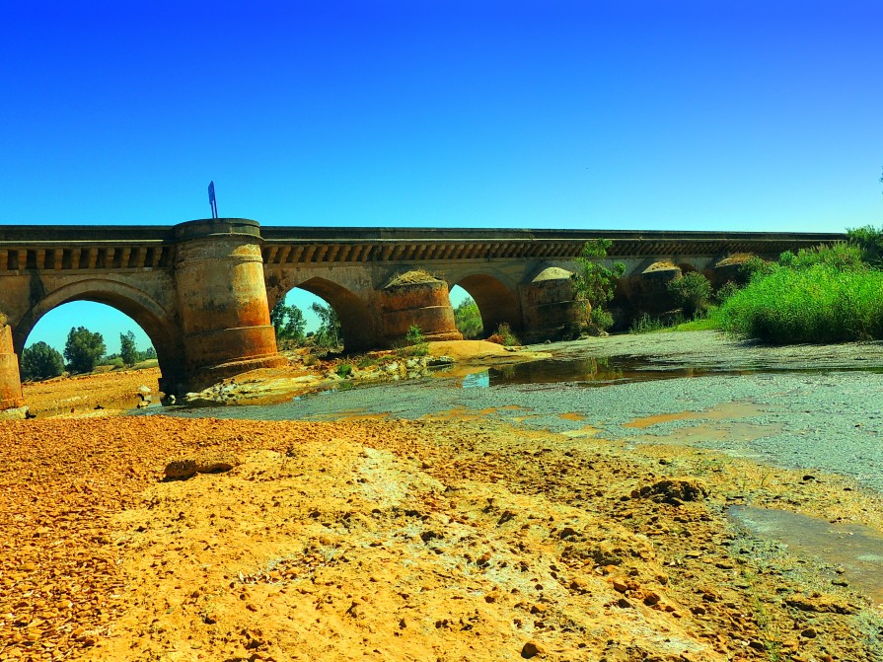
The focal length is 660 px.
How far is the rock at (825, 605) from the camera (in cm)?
272.3
